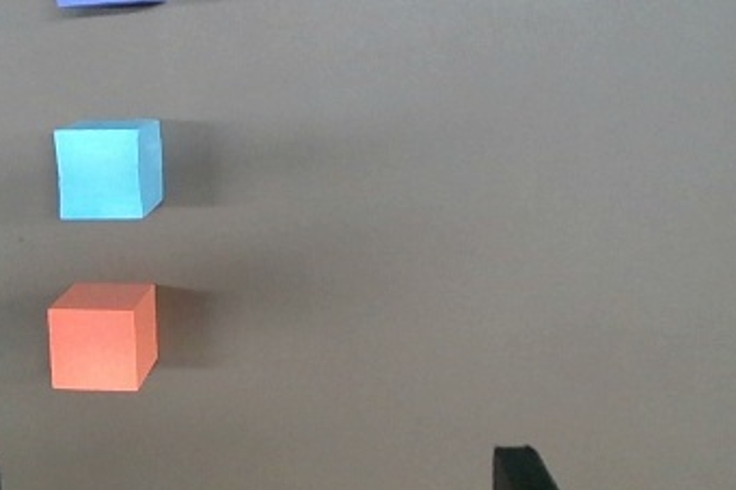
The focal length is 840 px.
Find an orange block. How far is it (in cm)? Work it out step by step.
Pixel: (104, 327)
Endpoints: (102, 283), (102, 389)
Span in the image = 389 - 283 = 106 px
True span ~ 7.6 cm
Depth = focal length * true span / span in the image = 840 * 7.6 / 106 = 60.2 cm
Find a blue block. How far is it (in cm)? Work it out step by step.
Pixel: (108, 156)
Endpoints: (107, 120), (111, 220)
Span in the image = sqrt((111 - 107)**2 + (220 - 120)**2) = 100 px
True span ~ 6.6 cm
Depth = focal length * true span / span in the image = 840 * 6.6 / 100 = 55.4 cm
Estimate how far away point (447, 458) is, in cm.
64.1
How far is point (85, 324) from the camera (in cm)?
58.1
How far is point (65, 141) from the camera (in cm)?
55.2
